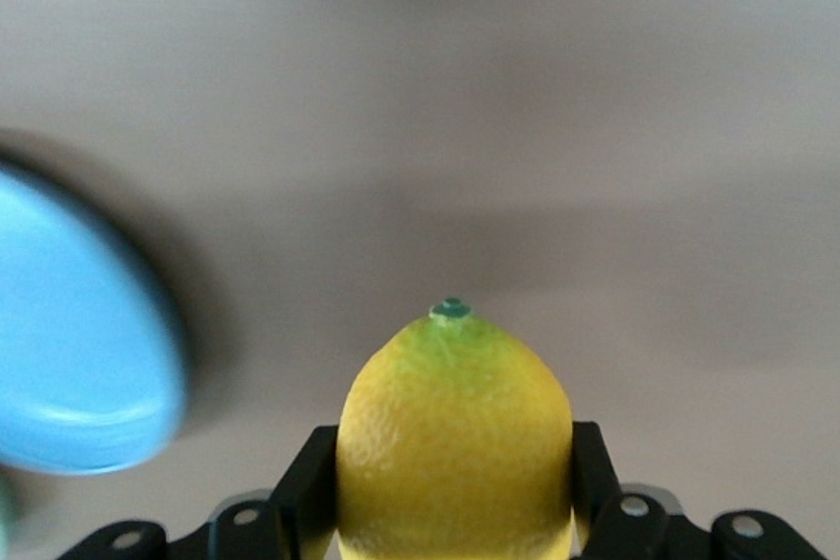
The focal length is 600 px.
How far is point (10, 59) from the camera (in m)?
0.26
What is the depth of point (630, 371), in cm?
27.5
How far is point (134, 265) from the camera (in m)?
0.29
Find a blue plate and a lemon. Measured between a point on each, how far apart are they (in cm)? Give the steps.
Blue plate: pixel (94, 383), depth ≈ 32.7 cm
Lemon: pixel (453, 456), depth ≈ 12.6 cm
Offset across the image ≈ 21.7 cm
Depth offset = 32.7 - 12.6 = 20.1 cm
Straight-line distance = sqrt(offset across the image^2 + depth offset^2) = sqrt(21.7^2 + 20.1^2) = 29.6 cm
